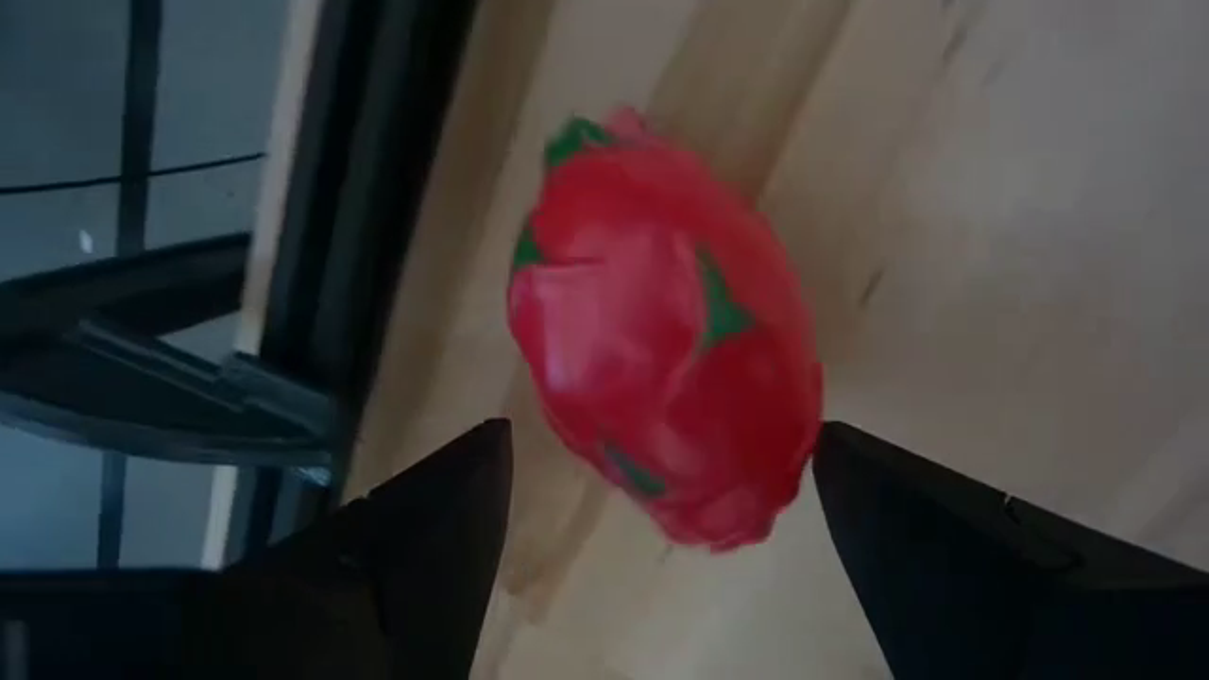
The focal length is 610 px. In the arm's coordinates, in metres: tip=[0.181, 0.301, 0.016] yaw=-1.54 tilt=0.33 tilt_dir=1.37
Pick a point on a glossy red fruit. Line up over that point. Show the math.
Glossy red fruit: pixel (665, 390)
Where the gripper would land: (665, 452)
Gap right in the picture ~ 0.004 m
Gap up in the picture ~ 0.019 m
Picture right, in the arm's axes = (cos(yaw), sin(yaw)) = (cos(-1.54), sin(-1.54)) = (0.031, -1.000)
Picture up, in the arm's axes = (-sin(yaw), cos(yaw)) = (1.000, 0.031)
Move = gap right * picture right + gap up * picture up = 0.004 * (0.031, -1.000) + 0.019 * (1.000, 0.031) = (0.019, -0.003) m
Goal = tip + move = (0.181, 0.301) + (0.019, -0.003) = (0.200, 0.298) m
Distance to move = sqrt(0.019**2 + (-0.003)**2) = 0.019 m
Lined up already (within 0.02 m)? 0.019 < 0.02, so yes
